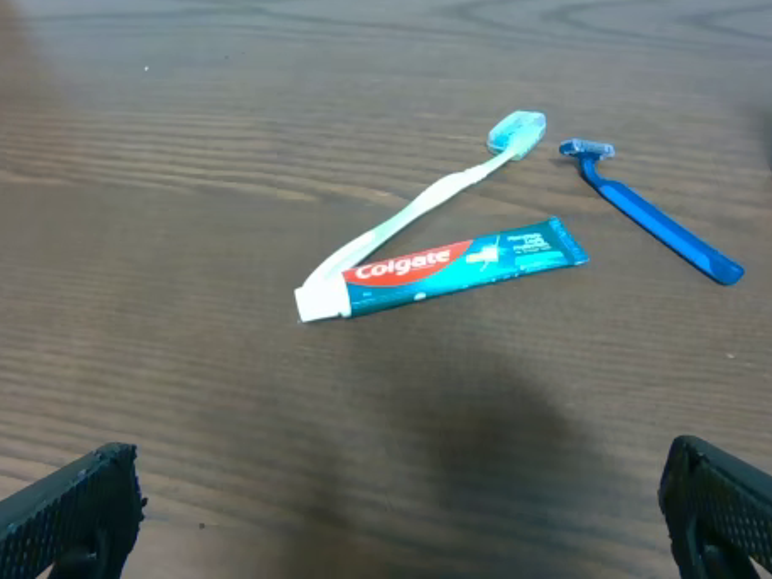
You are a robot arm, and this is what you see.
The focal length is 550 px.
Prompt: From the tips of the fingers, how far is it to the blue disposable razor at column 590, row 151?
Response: From the end effector fingertips to the blue disposable razor at column 590, row 151 it is 28.0 cm.

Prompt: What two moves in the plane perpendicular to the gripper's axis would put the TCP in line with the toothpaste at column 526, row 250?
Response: The sideways and vertical offset from the gripper's axis to the toothpaste at column 526, row 250 is 6.9 cm right and 3.8 cm down.

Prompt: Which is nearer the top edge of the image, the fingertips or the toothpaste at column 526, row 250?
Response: The toothpaste at column 526, row 250 is nearer the top of the image than the fingertips.

